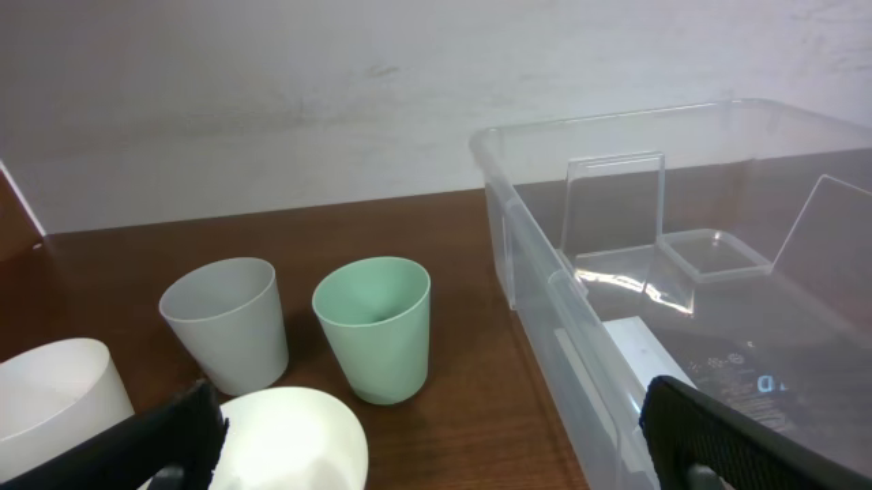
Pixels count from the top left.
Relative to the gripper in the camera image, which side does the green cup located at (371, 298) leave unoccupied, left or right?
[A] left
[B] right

B

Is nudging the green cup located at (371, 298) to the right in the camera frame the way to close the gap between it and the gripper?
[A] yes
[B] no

A

